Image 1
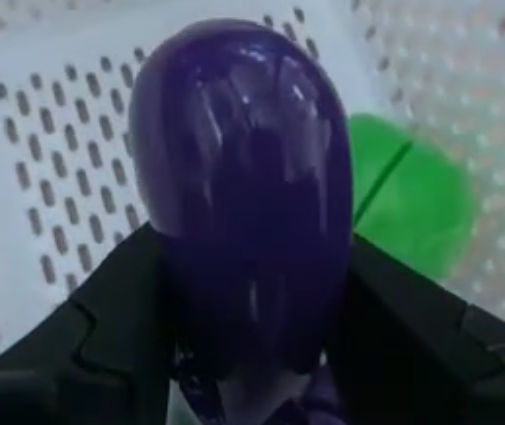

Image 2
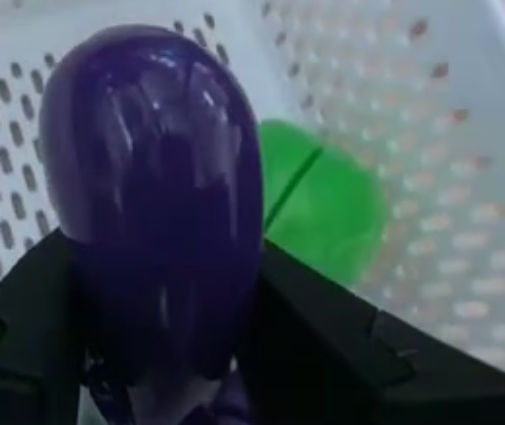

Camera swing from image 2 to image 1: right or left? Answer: left
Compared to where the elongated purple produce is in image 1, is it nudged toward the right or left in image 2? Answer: left
